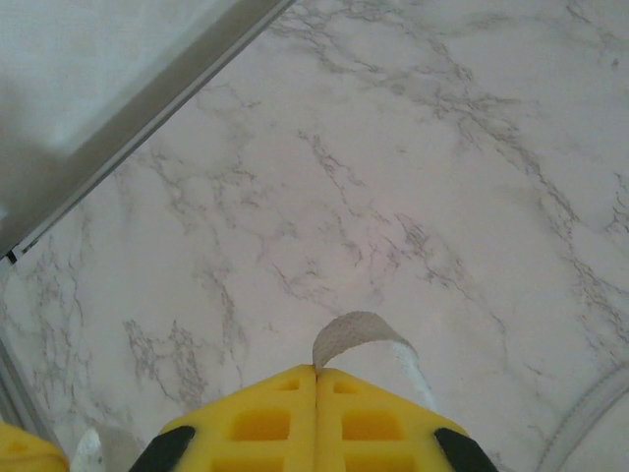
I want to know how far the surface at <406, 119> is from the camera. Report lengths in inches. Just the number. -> 15.2
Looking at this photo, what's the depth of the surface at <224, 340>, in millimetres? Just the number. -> 354
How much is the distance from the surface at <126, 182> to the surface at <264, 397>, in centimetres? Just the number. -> 43.0
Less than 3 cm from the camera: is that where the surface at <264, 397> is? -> no
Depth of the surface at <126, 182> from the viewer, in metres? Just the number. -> 0.440
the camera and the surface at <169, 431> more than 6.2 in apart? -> no
